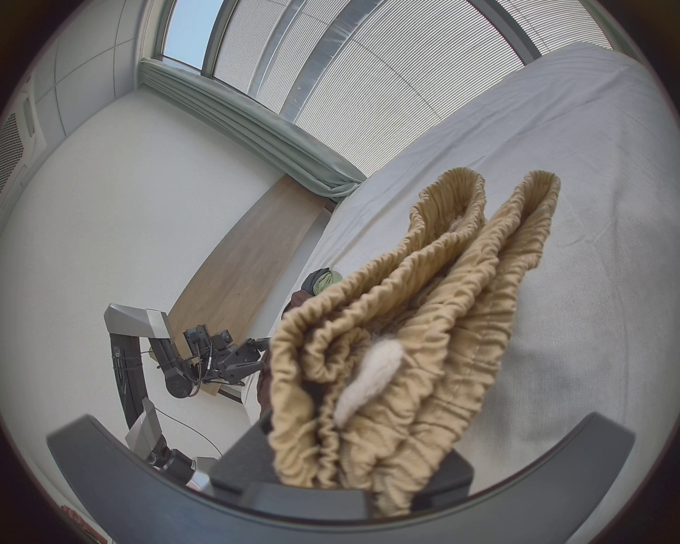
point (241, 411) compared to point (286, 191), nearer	point (241, 411)
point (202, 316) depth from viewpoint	30 inches
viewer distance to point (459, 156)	15 inches
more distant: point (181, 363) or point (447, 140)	point (447, 140)
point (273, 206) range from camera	45 inches
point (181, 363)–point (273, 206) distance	43 inches
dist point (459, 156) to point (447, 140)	8 inches
